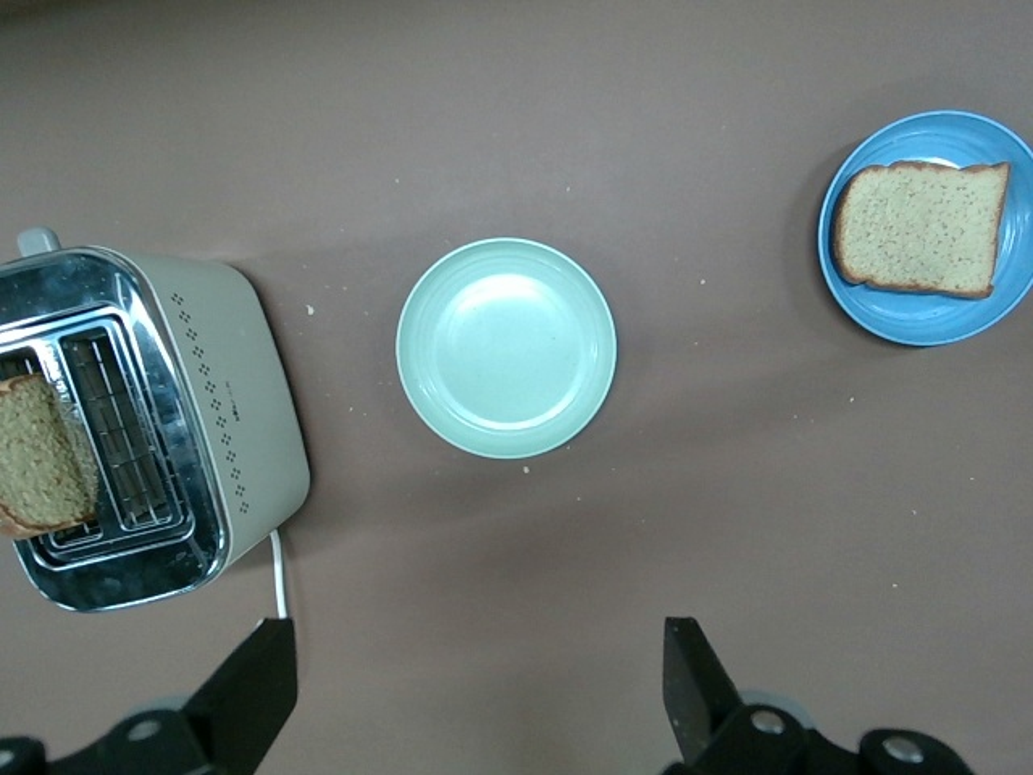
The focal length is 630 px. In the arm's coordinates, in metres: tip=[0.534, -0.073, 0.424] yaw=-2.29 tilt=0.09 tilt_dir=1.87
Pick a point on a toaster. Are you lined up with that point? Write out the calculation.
Toaster: pixel (152, 346)
Spot straight below the gripper: (534, 384)
Gap right in the picture ~ -0.248 m
Gap up in the picture ~ 0.055 m
Picture right, in the arm's axes = (cos(yaw), sin(yaw)) = (cos(-2.29), sin(-2.29)) = (-0.659, -0.752)
Picture up, in the arm's axes = (-sin(yaw), cos(yaw)) = (0.752, -0.659)
Move = gap right * picture right + gap up * picture up = -0.248 * (-0.659, -0.752) + 0.055 * (0.752, -0.659) = (0.205, 0.150) m
Target = tip + move = (0.534, -0.073) + (0.205, 0.150) = (0.739, 0.077) m
Length of the move = sqrt(0.205**2 + 0.150**2) = 0.254 m
Lined up (within 0.02 m)? 0.254 >= 0.02, so no
